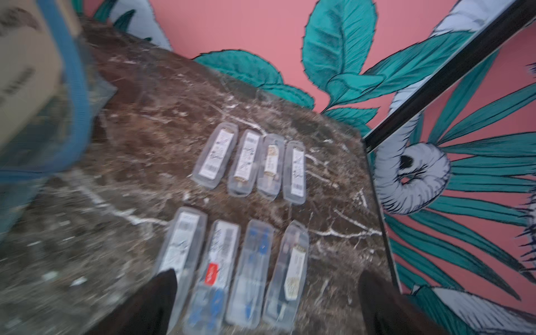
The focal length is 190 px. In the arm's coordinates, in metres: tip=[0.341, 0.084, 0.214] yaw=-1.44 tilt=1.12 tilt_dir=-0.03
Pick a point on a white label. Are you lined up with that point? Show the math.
White label: pixel (211, 165)
Where the gripper would land if lowered vertically: (221, 302)
Error right in the image: about -0.045 m
Error up in the image: about 0.178 m
Image right, in the arm's axes = (cos(yaw), sin(yaw)) = (cos(-1.44), sin(-1.44)) = (0.130, -0.991)
Image up, in the arm's axes = (-sin(yaw), cos(yaw)) = (0.991, 0.130)
Move = error right * image right + error up * image up = -0.045 * (0.130, -0.991) + 0.178 * (0.991, 0.130) = (0.171, 0.068) m
Goal = tip + move = (0.341, 0.084) + (0.171, 0.068) = (0.512, 0.152) m
Length of the move = sqrt(0.171^2 + 0.068^2) = 0.184 m
Lined up (within 0.02 m)? 0.184 >= 0.02, so no
